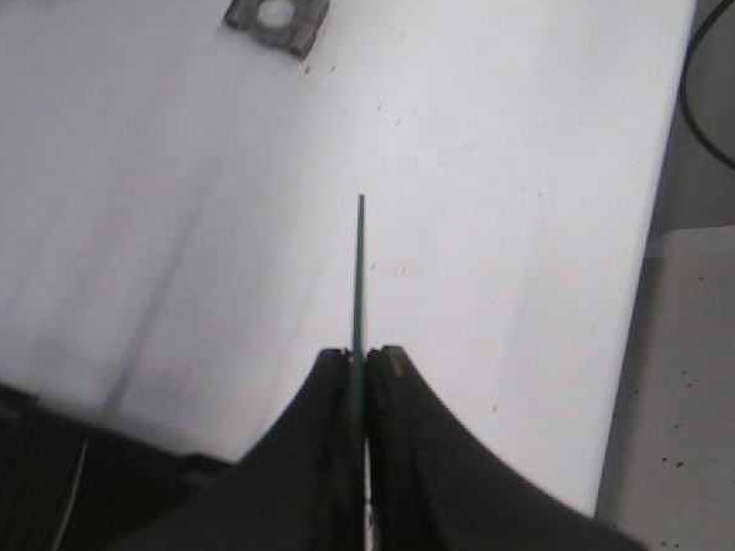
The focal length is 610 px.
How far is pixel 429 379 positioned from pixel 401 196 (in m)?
0.102

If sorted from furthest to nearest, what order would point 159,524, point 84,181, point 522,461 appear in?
point 84,181 > point 522,461 > point 159,524

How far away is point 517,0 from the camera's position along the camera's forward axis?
37.2 cm

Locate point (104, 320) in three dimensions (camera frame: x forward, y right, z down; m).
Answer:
(0.324, -0.138, 0.024)

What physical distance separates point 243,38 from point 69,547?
0.914 ft

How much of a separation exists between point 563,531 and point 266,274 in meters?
0.282

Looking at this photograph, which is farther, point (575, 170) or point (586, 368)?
point (575, 170)

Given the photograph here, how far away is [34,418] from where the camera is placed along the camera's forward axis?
290 millimetres

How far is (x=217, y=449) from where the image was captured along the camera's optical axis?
31.3 cm

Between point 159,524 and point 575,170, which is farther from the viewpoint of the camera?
point 575,170

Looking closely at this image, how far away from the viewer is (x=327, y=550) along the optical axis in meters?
0.065

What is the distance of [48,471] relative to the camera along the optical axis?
277 mm

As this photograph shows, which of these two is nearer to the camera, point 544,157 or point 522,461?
point 522,461

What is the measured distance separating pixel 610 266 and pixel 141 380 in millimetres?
257

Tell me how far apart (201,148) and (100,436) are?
0.523 ft

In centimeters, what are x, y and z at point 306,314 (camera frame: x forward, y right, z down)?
(32.9, -3.3, 2.1)

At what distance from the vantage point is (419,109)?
35.6 cm

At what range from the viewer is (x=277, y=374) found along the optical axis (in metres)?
0.322

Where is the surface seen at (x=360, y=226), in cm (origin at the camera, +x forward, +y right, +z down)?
(33.7, -0.4, -2.7)

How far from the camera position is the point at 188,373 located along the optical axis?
320mm

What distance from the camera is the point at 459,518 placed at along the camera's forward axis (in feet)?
0.213

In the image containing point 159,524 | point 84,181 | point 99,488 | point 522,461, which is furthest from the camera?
point 84,181

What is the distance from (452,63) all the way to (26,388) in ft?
0.961
